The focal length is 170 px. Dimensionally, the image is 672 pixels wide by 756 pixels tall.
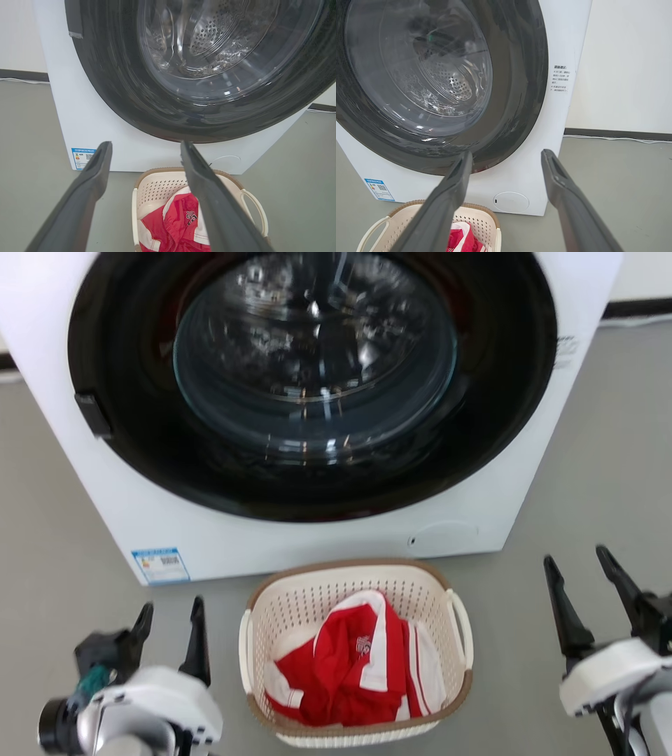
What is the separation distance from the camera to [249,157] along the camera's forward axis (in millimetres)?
614

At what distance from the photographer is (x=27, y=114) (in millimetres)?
647

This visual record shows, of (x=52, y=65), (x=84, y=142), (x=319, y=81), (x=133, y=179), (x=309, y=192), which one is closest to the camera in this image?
(x=52, y=65)

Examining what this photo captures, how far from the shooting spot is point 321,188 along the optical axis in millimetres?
717

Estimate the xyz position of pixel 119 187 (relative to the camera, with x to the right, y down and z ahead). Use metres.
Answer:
(-0.152, 0.194, 0.535)

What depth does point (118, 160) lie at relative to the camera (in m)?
0.530

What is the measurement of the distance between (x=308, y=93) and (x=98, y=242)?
1.960 ft

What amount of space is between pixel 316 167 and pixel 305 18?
2.376ft

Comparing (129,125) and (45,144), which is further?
(45,144)

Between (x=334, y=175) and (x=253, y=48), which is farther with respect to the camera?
(x=334, y=175)

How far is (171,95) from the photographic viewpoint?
1.257 feet

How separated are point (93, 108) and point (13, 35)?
2.149 ft

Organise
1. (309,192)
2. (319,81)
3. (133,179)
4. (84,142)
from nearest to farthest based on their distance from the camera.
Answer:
(319,81) < (84,142) < (133,179) < (309,192)

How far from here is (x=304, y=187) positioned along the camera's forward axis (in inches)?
27.56

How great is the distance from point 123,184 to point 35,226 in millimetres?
252

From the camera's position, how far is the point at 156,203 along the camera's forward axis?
50.3cm

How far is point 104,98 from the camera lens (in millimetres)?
355

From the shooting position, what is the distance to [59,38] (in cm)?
27.1

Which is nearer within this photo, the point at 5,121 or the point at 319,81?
the point at 319,81

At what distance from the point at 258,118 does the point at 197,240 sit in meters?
0.313

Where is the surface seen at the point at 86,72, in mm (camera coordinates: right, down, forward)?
(-157, -102, 312)

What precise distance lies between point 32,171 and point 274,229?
0.780 metres

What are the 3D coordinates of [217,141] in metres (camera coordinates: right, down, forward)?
(0.126, 0.040, 0.459)
